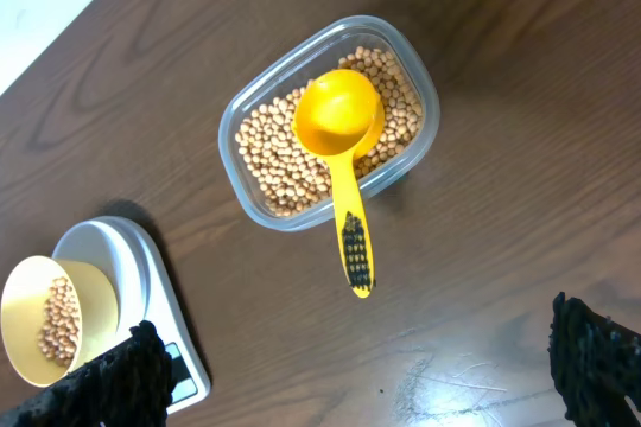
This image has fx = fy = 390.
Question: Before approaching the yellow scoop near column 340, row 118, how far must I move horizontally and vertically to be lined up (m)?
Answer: Left: 0.005 metres; up: 0.016 metres

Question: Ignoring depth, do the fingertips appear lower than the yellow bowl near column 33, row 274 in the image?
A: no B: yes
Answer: B

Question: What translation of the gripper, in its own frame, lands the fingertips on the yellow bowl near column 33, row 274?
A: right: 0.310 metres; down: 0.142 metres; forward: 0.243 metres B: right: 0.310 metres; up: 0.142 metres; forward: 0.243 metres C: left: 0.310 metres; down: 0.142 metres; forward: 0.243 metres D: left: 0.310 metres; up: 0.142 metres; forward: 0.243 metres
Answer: C

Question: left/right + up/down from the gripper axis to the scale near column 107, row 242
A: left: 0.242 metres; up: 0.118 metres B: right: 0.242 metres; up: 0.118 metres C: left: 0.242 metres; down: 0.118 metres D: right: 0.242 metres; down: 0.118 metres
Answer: C

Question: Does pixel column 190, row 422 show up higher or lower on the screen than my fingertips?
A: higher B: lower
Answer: B

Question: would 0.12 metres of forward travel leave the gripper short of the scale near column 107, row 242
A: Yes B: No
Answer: A

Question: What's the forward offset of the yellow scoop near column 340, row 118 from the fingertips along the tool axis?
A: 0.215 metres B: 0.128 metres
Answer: A

